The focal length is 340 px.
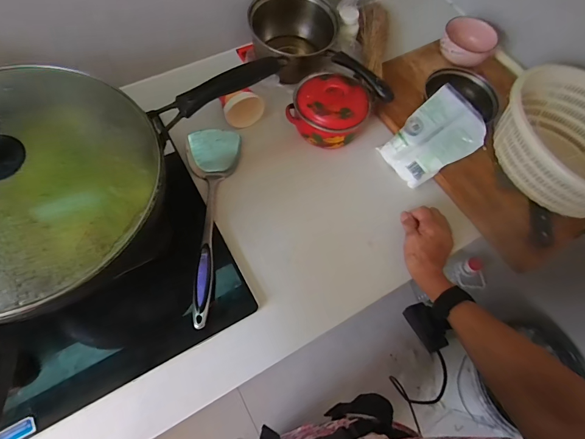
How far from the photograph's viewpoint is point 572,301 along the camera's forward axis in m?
0.98

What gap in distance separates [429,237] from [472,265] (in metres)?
0.73

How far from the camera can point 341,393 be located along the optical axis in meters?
1.45

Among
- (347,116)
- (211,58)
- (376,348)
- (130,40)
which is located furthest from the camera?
(376,348)

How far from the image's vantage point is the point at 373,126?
0.70 m

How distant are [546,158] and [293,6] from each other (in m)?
0.53

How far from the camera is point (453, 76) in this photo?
68.5 cm

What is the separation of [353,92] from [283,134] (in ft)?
0.52

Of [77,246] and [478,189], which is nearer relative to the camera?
[77,246]

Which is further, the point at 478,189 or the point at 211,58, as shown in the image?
the point at 211,58

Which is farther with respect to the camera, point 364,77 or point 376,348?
point 376,348

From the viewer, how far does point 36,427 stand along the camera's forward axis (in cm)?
43.8

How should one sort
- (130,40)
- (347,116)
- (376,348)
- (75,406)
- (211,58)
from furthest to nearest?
(376,348) → (211,58) → (130,40) → (347,116) → (75,406)

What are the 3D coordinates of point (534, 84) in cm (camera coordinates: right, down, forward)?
(47.4, -26.6, 67.9)

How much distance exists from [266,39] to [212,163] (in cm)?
30.2

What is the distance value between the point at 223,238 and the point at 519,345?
422mm

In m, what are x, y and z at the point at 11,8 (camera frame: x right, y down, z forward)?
(-0.462, -0.348, 0.560)

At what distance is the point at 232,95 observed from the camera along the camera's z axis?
62.6 centimetres

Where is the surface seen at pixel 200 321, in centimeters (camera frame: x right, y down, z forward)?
(-12.8, 14.1, 47.9)

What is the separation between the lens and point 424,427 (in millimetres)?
1290

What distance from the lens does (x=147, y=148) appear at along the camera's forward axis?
0.42 meters

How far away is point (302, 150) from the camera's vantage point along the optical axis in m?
0.67

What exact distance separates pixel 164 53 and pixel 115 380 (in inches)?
24.06
